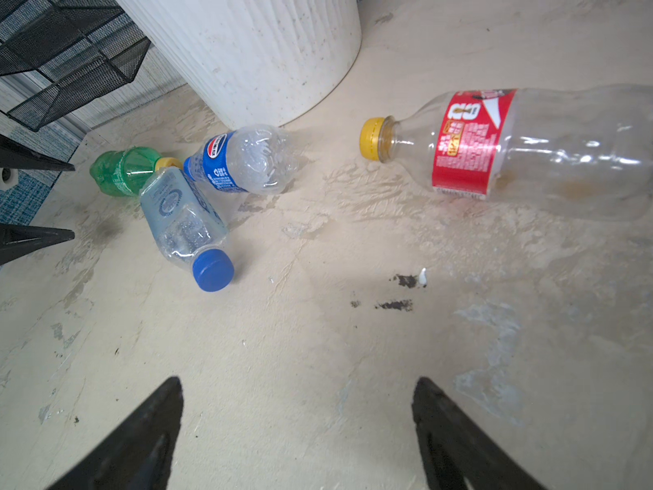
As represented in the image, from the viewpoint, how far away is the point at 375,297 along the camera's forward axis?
20.1 centimetres

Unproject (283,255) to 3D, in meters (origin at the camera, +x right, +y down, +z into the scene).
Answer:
(-0.040, 0.009, 0.245)

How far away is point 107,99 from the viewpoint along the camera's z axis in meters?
0.571

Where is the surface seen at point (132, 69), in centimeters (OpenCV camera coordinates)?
(-31.2, -26.4, 40.9)

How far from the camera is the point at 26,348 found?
1.073ft

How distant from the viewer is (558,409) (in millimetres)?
147

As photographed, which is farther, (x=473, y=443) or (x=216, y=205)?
(x=216, y=205)

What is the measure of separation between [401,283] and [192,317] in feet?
0.626

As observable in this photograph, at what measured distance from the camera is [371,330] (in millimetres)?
192

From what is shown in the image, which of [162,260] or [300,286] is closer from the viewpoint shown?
[300,286]

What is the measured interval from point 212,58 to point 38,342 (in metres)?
0.398

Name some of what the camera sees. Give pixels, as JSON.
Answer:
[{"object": "clear red-labelled bottle", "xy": [546, 148]}]

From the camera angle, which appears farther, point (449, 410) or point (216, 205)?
point (216, 205)

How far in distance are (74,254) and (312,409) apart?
0.440 m

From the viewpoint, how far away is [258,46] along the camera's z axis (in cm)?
25.2

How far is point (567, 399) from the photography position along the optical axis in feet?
0.485

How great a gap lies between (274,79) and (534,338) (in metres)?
0.292

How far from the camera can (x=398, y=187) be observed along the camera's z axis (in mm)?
235
